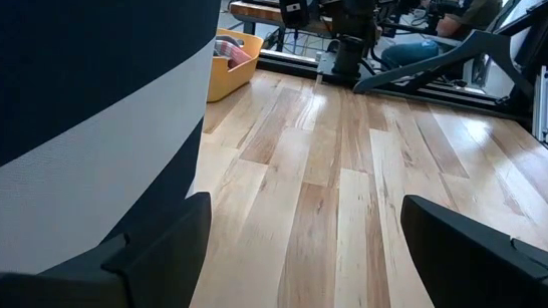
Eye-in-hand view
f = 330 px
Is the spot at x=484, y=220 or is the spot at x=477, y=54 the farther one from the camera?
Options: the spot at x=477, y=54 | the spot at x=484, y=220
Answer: the spot at x=477, y=54
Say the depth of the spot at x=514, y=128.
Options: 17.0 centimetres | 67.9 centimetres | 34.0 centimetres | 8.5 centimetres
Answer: 67.9 centimetres
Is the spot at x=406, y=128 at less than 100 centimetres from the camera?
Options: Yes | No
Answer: Yes
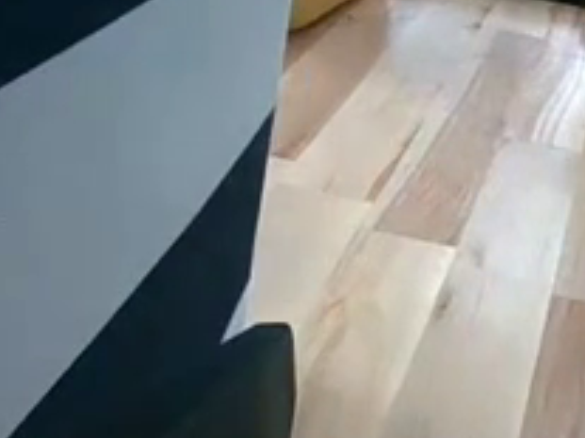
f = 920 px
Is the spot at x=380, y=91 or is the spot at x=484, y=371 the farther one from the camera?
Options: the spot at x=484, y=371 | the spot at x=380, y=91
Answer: the spot at x=380, y=91
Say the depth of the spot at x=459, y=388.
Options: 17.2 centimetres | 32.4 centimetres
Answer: 32.4 centimetres
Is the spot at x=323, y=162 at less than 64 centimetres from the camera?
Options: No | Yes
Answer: Yes
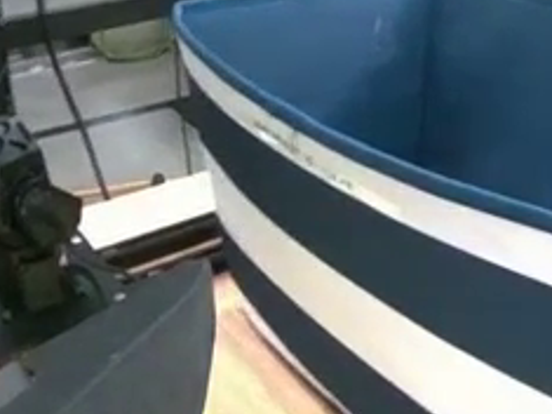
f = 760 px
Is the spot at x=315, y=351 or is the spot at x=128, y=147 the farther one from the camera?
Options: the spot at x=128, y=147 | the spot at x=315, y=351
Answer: the spot at x=128, y=147
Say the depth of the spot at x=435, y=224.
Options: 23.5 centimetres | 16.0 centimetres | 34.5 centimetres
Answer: 34.5 centimetres
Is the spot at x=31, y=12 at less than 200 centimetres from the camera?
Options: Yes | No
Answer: Yes
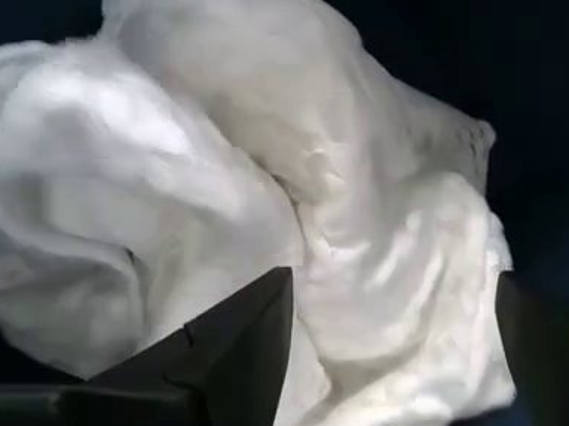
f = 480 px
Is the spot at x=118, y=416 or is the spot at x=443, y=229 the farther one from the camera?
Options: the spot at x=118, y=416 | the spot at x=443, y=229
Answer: the spot at x=443, y=229
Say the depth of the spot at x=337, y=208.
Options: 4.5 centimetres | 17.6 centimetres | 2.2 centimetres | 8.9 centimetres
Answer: 17.6 centimetres
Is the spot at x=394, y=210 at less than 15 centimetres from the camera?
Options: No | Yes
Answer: No
